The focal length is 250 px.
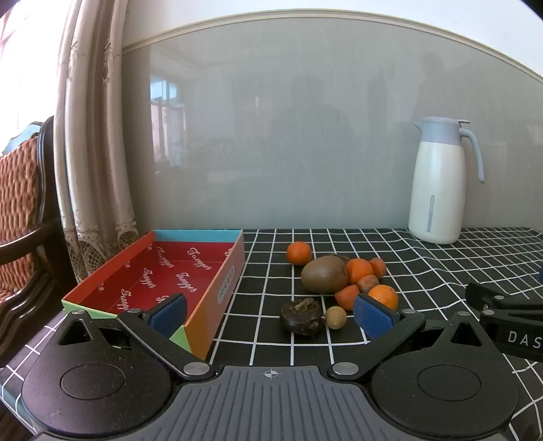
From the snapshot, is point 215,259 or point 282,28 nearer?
point 215,259

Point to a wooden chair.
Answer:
(24,210)

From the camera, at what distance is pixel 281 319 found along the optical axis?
25.9 centimetres

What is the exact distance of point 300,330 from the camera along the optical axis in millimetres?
246

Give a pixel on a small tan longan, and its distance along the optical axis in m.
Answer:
(336, 317), 0.253 m

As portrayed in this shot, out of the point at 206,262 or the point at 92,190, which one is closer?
the point at 206,262

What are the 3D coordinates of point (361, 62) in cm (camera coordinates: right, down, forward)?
(20.8, -40.3, 46.5)

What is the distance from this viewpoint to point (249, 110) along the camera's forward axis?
530 millimetres

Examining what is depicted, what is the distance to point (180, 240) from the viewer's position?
0.414 meters

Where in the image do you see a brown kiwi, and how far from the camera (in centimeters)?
[324,274], 30.4 centimeters

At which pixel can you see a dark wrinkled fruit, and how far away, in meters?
(302,316), 0.250 meters

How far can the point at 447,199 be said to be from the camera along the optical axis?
41.8 centimetres

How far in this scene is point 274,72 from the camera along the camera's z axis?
0.495m

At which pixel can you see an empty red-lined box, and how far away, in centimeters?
(170, 271), 38.7 centimeters

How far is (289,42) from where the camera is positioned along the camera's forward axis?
46.7 centimetres

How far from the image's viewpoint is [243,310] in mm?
299

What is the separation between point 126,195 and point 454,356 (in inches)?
26.98

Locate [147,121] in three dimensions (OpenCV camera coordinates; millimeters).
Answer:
(-326, -298, 555)

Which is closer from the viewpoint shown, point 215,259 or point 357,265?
point 357,265

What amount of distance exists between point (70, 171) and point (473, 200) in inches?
40.61

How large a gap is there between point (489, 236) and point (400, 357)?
65.9 cm

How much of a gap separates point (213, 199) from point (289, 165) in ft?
0.664
